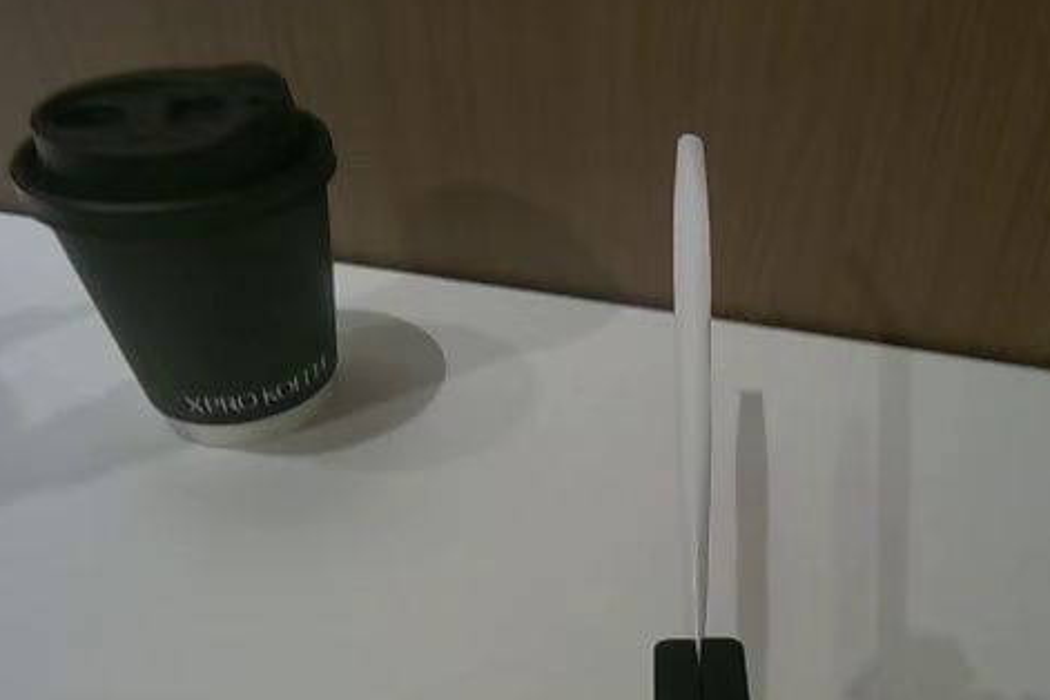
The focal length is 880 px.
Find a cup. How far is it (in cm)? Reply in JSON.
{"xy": [179, 181], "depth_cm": 23.7}
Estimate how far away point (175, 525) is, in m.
0.26
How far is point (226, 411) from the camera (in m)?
0.29
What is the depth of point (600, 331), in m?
0.34
